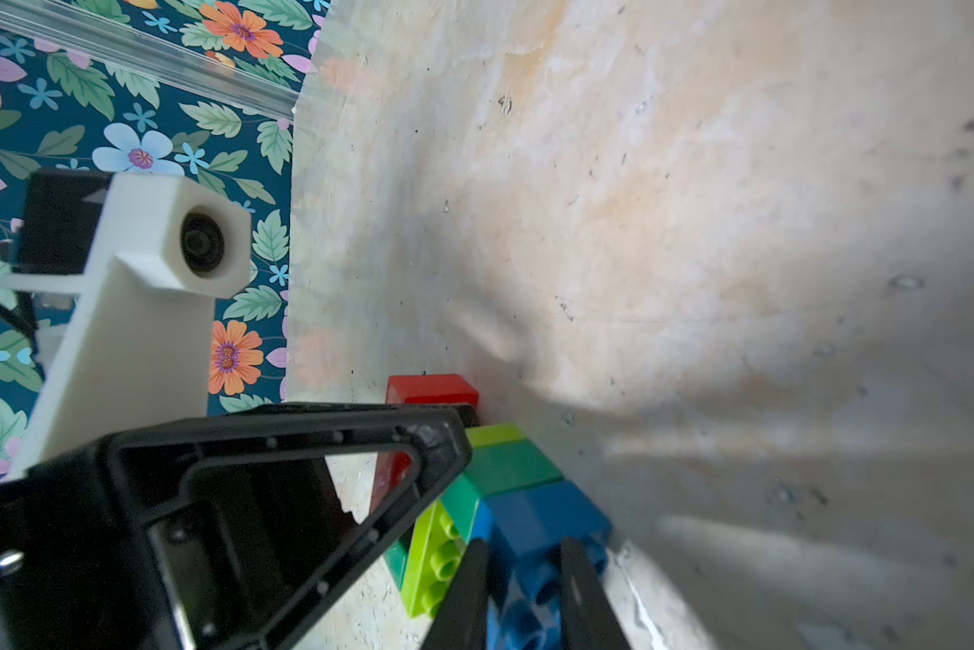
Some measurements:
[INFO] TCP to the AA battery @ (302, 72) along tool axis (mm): Not found.
